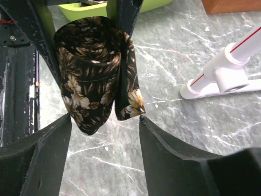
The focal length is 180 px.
the roll at 92,81 real-world length (inches): 3.4
